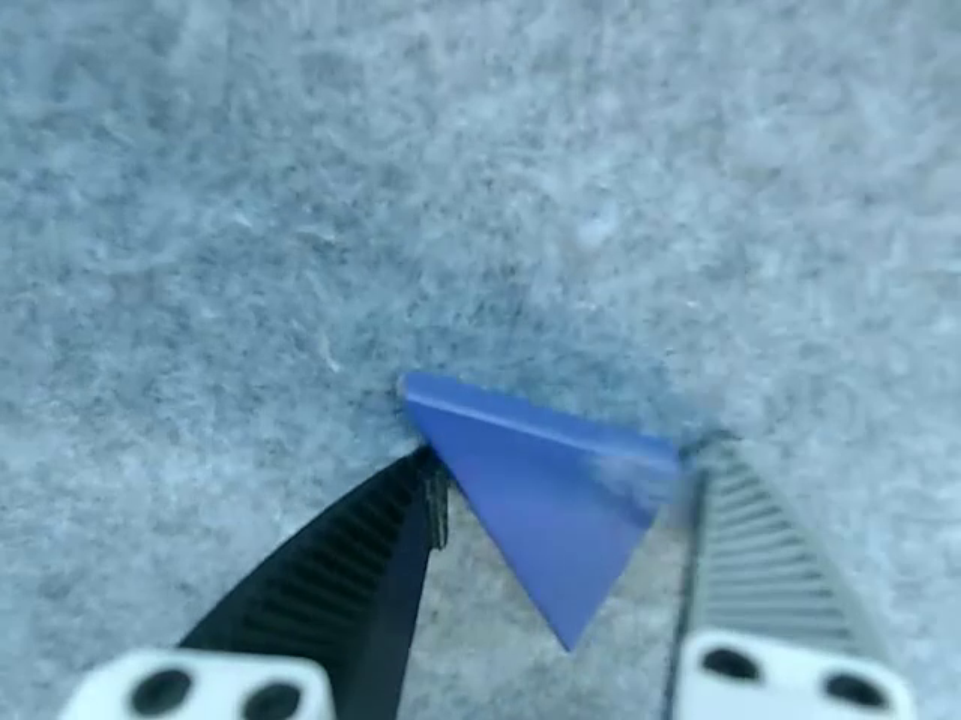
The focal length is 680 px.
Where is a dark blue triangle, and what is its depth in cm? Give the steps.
Position in the image: (548, 501)
Endpoints: (478, 518), (615, 426)
Apparent size = √((615 - 478)² + (518 - 426)²) = 165 px
Actual size ≈ 2.8 cm
Distance from the camera = focal length · actual size / apparent size = 680 · 2.8 / 165 = 11.5 cm
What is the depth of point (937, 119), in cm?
9.4
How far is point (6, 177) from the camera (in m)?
0.096
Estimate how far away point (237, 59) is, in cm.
9.0
